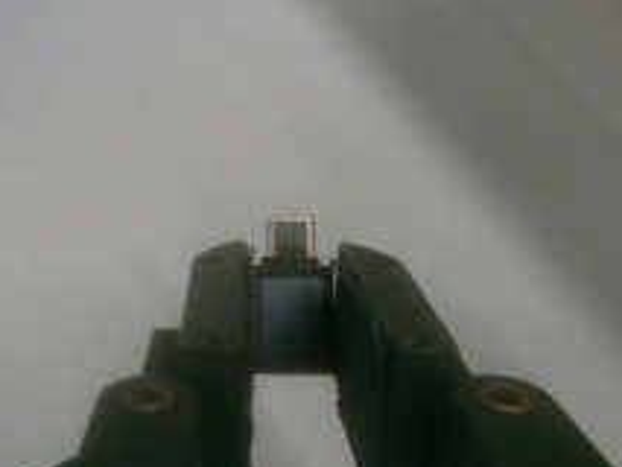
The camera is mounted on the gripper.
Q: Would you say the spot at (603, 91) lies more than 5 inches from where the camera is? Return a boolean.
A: true
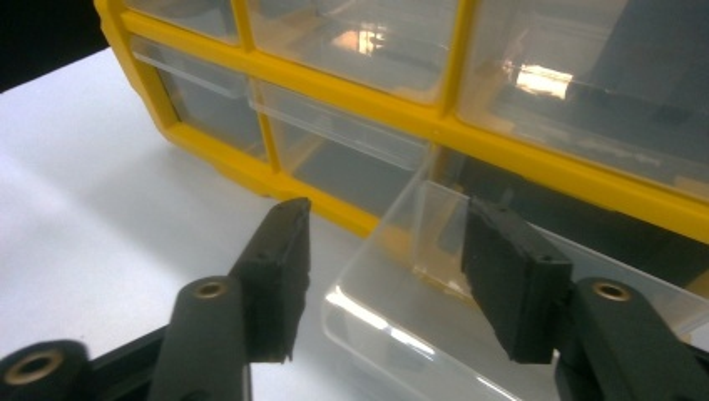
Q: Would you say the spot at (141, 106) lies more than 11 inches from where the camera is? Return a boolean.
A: true
